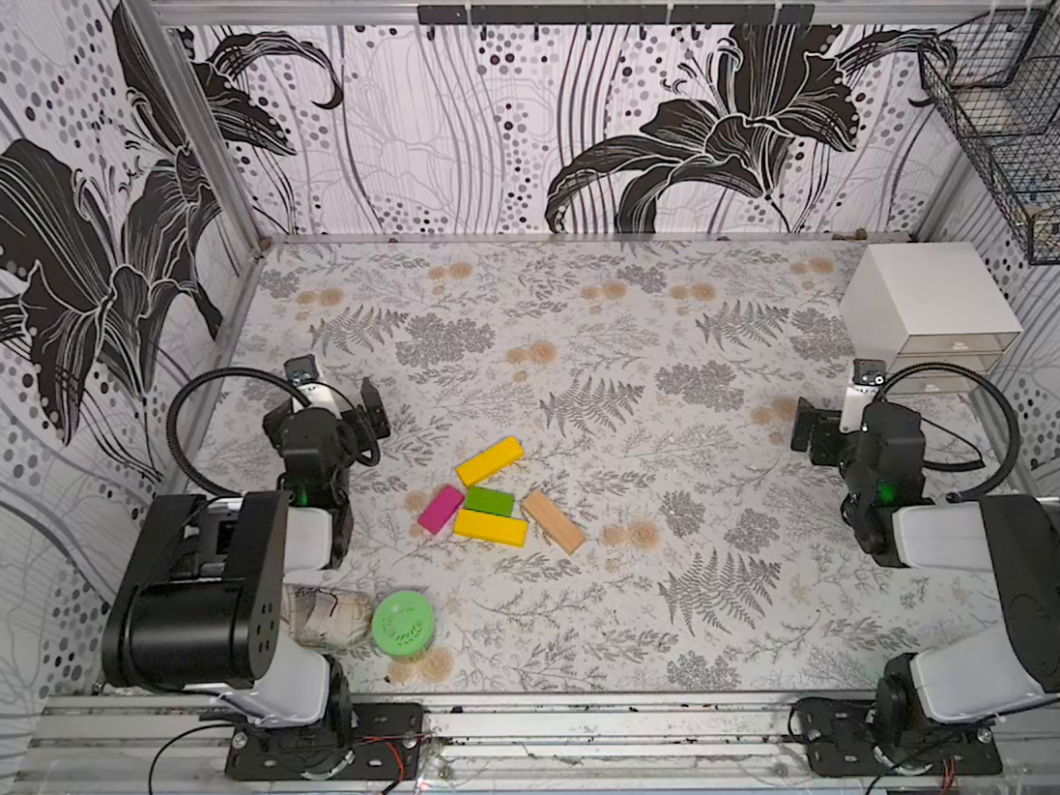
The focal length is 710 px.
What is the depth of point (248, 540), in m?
0.49
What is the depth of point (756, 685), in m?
0.79
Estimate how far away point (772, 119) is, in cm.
110.7
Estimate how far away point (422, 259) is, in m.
1.21
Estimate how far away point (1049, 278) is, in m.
0.98
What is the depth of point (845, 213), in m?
1.24
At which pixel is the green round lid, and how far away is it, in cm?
(403, 623), 79.1 cm
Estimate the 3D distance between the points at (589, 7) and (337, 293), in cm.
59.9
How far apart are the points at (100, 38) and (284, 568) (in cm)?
69.2
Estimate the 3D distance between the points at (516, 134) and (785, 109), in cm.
42.0
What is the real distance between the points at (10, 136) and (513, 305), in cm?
67.3
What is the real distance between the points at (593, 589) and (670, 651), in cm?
11.0
